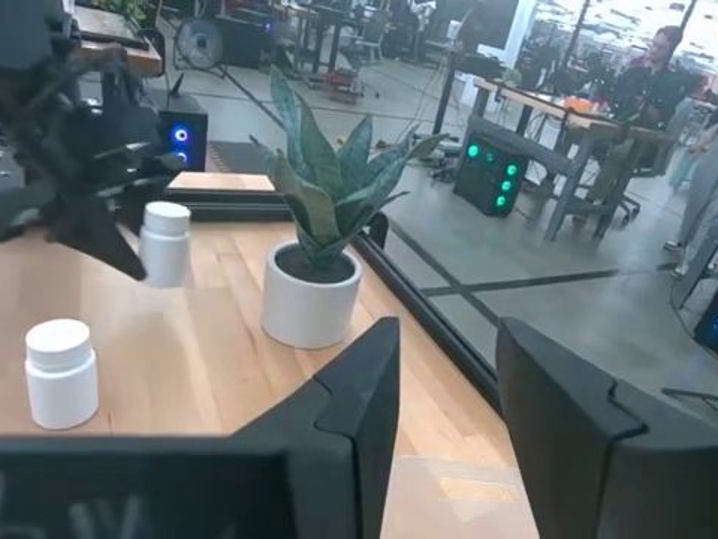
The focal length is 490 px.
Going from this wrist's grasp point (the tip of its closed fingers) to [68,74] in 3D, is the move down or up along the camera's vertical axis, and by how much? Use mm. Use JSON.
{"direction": "up", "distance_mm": 166}

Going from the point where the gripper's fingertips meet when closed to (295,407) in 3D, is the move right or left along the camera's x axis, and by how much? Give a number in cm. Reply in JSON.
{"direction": "left", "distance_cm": 2.9}

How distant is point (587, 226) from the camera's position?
3.88m

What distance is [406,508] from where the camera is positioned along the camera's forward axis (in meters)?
0.35

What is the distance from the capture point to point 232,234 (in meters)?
0.67

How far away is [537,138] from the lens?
3.87 meters

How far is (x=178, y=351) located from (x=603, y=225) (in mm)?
4046

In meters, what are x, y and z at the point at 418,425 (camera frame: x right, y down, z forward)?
(0.052, 0.137, 0.421)

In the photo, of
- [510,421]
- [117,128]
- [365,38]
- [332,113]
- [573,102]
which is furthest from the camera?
[365,38]

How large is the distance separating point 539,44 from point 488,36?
41.6cm

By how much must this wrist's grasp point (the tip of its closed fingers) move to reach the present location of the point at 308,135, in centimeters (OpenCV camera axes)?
(-6.1, -12.9, 29.7)

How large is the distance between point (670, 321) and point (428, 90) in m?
2.99

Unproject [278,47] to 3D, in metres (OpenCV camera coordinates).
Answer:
(-0.800, -2.251, 4.978)

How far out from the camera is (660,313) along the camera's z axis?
2.75 metres

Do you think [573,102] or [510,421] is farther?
[573,102]

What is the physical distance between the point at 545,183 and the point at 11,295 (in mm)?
3978

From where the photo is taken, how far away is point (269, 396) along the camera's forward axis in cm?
42.3

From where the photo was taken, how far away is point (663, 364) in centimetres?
227.1

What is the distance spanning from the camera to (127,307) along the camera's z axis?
49.2 centimetres

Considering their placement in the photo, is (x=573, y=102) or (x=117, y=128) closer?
(x=117, y=128)

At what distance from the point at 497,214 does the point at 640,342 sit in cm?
155.0

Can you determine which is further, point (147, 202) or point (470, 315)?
point (470, 315)

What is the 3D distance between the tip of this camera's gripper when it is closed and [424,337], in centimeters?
44.1

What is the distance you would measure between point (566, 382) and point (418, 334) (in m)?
0.48

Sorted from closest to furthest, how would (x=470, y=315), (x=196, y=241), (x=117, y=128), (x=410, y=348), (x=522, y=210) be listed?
(x=117, y=128), (x=410, y=348), (x=196, y=241), (x=470, y=315), (x=522, y=210)

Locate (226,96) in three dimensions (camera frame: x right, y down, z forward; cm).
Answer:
(-119.4, -157.4, 452.2)

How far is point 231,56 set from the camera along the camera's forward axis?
16.054ft
